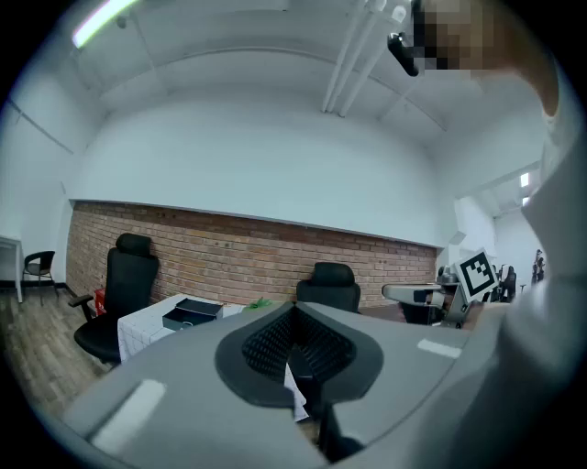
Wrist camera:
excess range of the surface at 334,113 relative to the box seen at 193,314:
27.5 inches.
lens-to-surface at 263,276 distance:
39.7 inches.
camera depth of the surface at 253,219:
41.9 inches.
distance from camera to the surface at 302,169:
41.6 inches.
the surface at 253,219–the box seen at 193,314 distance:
29.8 inches.
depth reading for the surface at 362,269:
45.3 inches.
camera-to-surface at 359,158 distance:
46.8 inches.
